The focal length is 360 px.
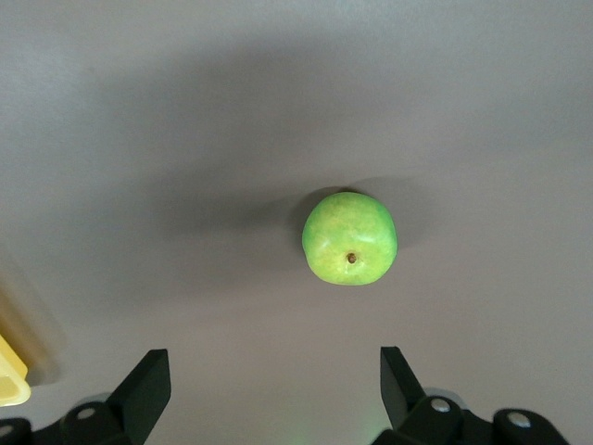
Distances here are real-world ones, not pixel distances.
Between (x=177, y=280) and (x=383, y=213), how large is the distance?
0.24 meters

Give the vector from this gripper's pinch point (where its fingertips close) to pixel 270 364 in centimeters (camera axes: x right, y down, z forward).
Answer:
(-2.6, 12.1, 29.6)

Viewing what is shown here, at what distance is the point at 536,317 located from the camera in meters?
0.41

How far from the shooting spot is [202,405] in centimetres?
50.6

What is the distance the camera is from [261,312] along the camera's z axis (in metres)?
0.41

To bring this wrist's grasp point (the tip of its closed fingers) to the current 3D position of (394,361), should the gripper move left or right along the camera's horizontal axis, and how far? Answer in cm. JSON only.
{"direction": "right", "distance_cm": 4.6}

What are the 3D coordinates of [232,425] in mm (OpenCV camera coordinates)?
(-99, 298, 528)

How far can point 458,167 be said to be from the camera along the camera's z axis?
32.1cm

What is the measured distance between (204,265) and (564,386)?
0.48m

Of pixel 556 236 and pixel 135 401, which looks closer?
pixel 135 401

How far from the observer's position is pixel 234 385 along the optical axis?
1.581 feet

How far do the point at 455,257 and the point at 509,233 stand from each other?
56mm

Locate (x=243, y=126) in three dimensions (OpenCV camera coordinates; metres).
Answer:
(-0.048, -0.084, 0.310)

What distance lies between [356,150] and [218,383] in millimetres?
361

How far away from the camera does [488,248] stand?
14.29 inches

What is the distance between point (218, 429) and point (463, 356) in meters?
0.37

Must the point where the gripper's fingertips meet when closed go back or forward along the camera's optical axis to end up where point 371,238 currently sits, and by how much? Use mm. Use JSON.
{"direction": "forward", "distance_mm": 123}

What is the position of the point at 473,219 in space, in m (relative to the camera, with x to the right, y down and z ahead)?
(0.169, -0.005, 0.347)

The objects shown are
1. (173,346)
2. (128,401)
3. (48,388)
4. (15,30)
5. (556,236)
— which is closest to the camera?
(128,401)

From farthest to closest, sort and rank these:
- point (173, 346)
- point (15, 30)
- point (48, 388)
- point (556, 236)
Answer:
point (48, 388) → point (173, 346) → point (556, 236) → point (15, 30)

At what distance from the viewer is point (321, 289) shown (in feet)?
1.30

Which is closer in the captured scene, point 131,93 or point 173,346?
point 131,93

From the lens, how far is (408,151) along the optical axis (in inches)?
12.43

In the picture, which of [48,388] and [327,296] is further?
[48,388]

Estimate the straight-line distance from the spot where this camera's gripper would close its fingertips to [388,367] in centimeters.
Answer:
5.5

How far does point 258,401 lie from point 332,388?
10.7 cm

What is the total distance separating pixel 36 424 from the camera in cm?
54.1
